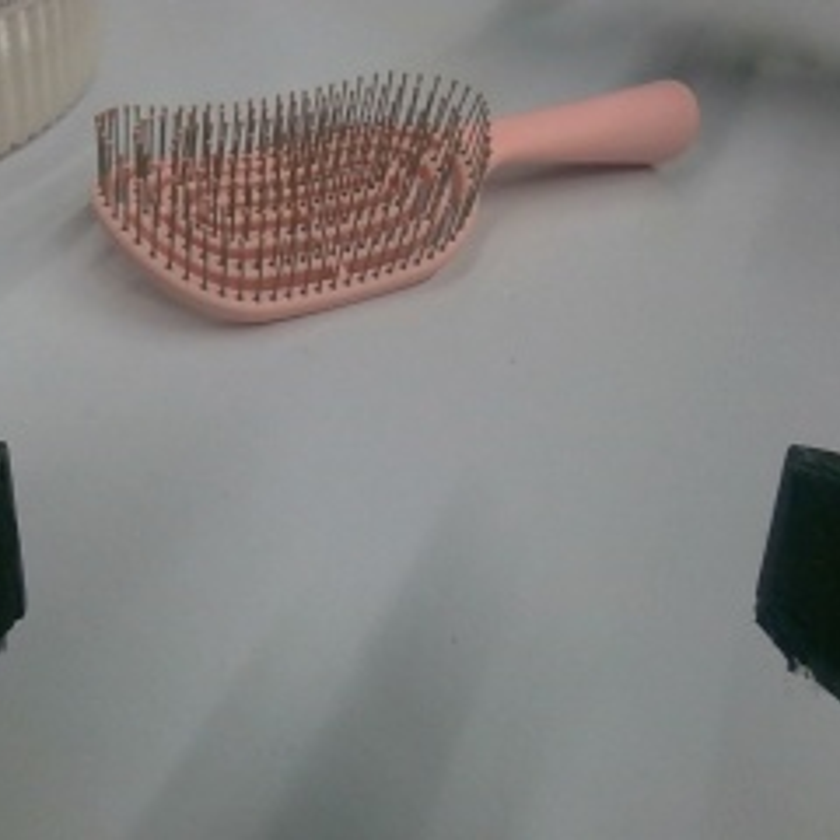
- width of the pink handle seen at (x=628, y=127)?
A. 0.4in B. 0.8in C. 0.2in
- B
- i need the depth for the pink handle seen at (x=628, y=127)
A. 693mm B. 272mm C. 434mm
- B
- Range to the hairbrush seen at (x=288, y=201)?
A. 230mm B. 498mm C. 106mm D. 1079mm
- A
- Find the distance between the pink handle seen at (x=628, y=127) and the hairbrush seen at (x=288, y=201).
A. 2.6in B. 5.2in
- B
